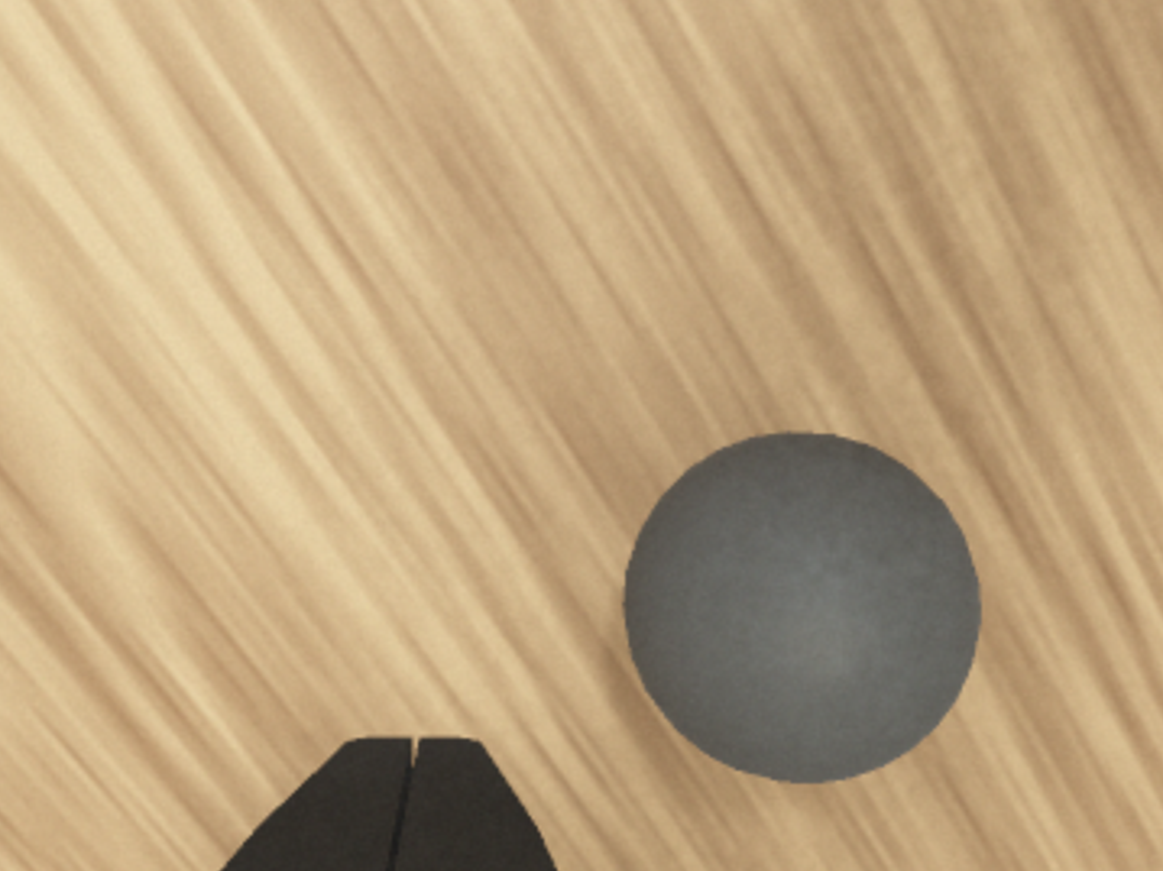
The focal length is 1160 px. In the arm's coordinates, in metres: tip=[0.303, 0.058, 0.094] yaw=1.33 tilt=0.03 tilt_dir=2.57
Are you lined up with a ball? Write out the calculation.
Ball: pixel (801, 607)
Going straight down, the gripper lands at: (444, 580)
Offset right in the picture: about 0.037 m
Offset up in the picture: about 0.012 m (measured in the arm's xy plane; from this camera angle, the point appears below the landing spot)
Picture right, in the arm's axes = (cos(yaw), sin(yaw)) = (cos(1.33), sin(1.33)) = (0.238, 0.971)
Picture up, in the arm's axes = (-sin(yaw), cos(yaw)) = (-0.971, 0.238)
Move = offset right * picture right + offset up * picture up = 0.037 * (0.238, 0.971) + 0.012 * (-0.971, 0.238) = (-0.003, 0.039) m
Target = tip + move = (0.303, 0.058) + (-0.003, 0.039) = (0.300, 0.097) m
Length of the move = sqrt((-0.003)^2 + 0.039^2) = 0.039 m
Lined up (within 0.02 m)? 0.039 >= 0.02, so no
